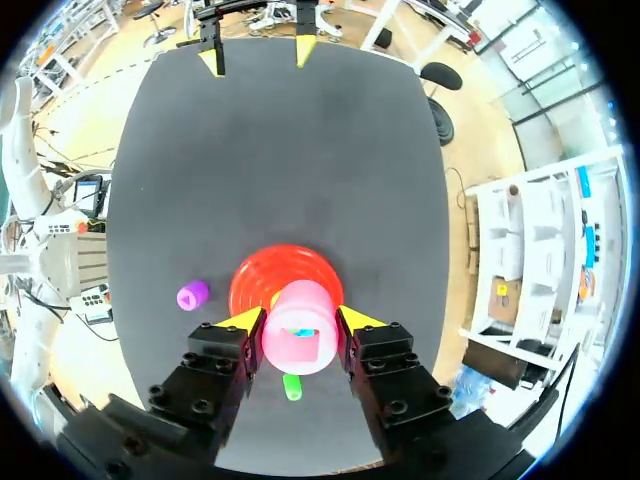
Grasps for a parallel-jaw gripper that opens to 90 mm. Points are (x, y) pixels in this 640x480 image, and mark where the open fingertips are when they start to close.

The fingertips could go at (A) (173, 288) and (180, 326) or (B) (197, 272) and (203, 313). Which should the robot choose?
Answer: B

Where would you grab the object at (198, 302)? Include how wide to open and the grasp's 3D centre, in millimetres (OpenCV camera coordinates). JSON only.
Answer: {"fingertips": [[185, 278], [205, 309]], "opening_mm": 54, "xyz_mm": [-163, 87, 265]}

